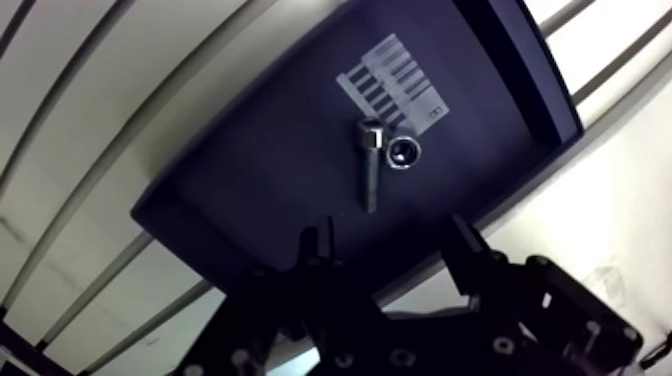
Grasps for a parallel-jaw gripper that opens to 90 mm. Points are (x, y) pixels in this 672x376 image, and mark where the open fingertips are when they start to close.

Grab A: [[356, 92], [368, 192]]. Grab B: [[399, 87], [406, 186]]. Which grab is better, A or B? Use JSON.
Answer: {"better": "B", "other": "finger_hits_object"}

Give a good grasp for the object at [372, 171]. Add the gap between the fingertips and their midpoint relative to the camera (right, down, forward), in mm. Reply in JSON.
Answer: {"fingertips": [[309, 157], [453, 156]], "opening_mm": 76, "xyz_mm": [32, -18, 193]}

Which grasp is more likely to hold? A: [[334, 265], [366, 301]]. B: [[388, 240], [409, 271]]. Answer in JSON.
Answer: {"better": "B", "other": "misses"}

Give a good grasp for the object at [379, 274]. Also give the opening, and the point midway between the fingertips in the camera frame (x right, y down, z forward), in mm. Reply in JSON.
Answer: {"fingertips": [[381, 234], [417, 276]], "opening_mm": 41, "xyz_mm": [46, 38, 220]}

